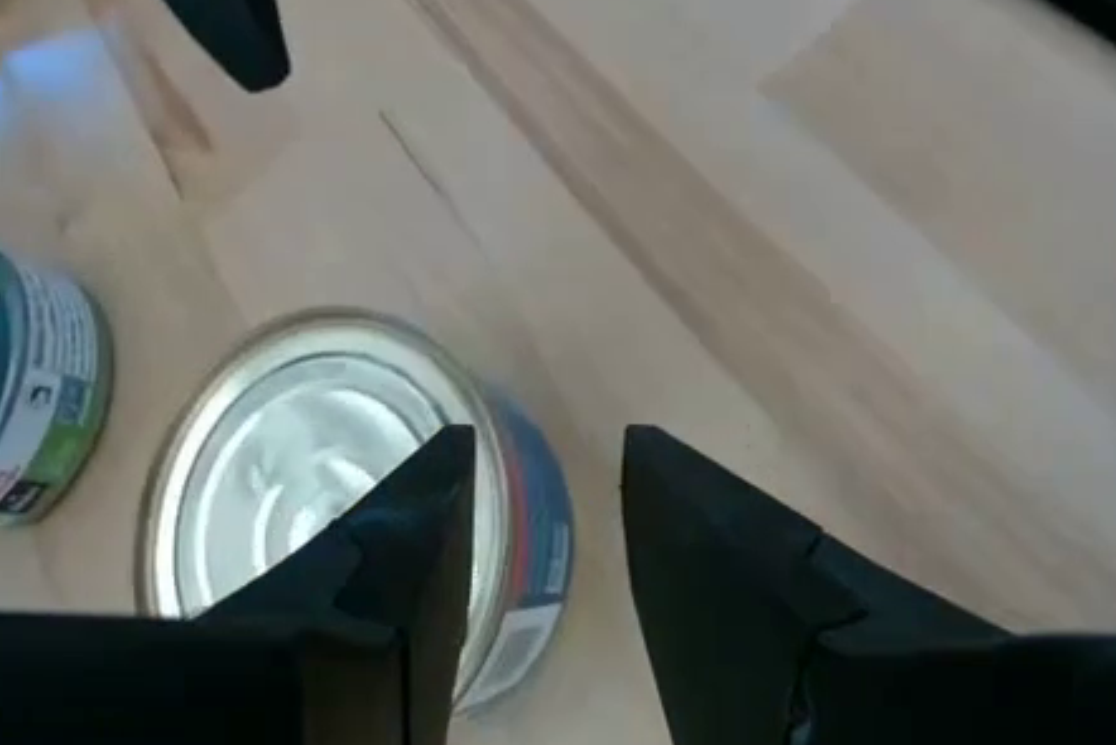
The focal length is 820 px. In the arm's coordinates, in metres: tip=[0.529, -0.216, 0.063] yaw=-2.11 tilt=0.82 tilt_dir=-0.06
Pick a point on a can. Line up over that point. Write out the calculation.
Can: at (334, 390)
Going straight down, the gripper lands at: (672, 516)
Error right in the picture ≈ -0.055 m
Error up in the picture ≈ 0.023 m
Picture right, in the arm's axes = (cos(yaw), sin(yaw)) = (cos(-2.11), sin(-2.11)) = (-0.513, -0.858)
Picture up, in the arm's axes = (-sin(yaw), cos(yaw)) = (0.858, -0.513)
Move = error right · picture right + error up · picture up = -0.055 · (-0.513, -0.858) + 0.023 · (0.858, -0.513) = (0.048, 0.035) m
Target = tip + move = (0.529, -0.216) + (0.048, 0.035) = (0.577, -0.181) m
Length of the move = √(0.048² + 0.035²) = 0.059 m
Lined up before the move (within 0.02 m)? 0.059 ≥ 0.02, so no
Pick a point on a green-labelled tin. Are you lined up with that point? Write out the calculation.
Green-labelled tin: at (16, 428)
Going straight down, the gripper lands at: (672, 516)
Error right in the picture ≈ -0.168 m
Error up in the picture ≈ 0.030 m
Picture right, in the arm's axes = (cos(yaw), sin(yaw)) = (cos(-2.11), sin(-2.11)) = (-0.513, -0.858)
Picture up, in the arm's axes = (-sin(yaw), cos(yaw)) = (0.858, -0.513)
Move = error right · picture right + error up · picture up = -0.168 · (-0.513, -0.858) + 0.030 · (0.858, -0.513) = (0.112, 0.129) m
Target = tip + move = (0.529, -0.216) + (0.112, 0.129) = (0.641, -0.087) m
Length of the move = √(0.112² + 0.129²) = 0.171 m
Lined up (within 0.02 m)? 0.171 ≥ 0.02, so no
